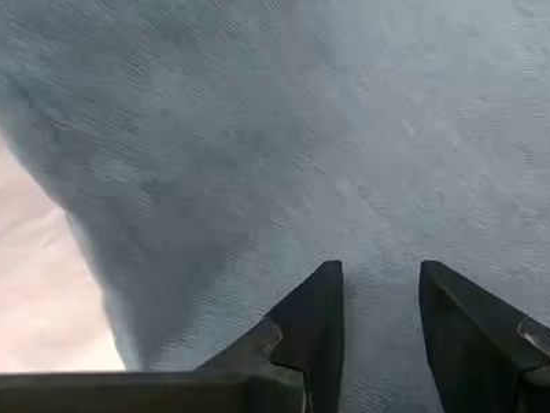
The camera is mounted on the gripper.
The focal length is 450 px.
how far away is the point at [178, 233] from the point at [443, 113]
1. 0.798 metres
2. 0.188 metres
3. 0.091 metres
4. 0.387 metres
3
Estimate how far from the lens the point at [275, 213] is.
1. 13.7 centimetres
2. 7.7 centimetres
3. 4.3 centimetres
1
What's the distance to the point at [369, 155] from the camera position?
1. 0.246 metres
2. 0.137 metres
2
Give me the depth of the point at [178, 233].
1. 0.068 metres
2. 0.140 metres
2
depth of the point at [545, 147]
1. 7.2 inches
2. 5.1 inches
2
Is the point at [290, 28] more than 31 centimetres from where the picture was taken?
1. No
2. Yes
1
